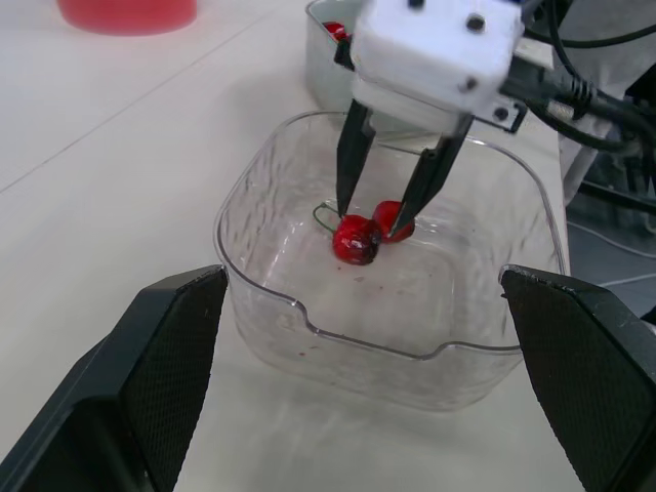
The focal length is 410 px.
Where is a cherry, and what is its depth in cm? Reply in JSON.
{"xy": [359, 236], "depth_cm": 25.2}
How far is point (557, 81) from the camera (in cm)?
13.6
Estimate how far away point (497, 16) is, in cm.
12.0
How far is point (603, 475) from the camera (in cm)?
6.5
